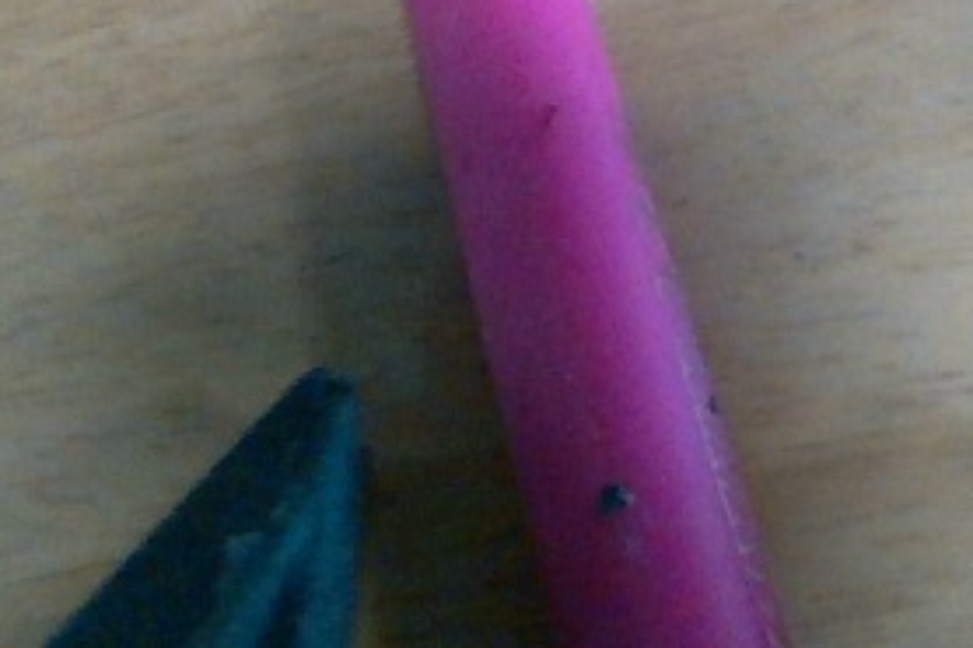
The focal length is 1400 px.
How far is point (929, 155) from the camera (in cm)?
11.9
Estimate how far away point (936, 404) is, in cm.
10.8
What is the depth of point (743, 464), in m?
0.106
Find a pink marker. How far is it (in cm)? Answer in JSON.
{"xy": [551, 250], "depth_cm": 10.0}
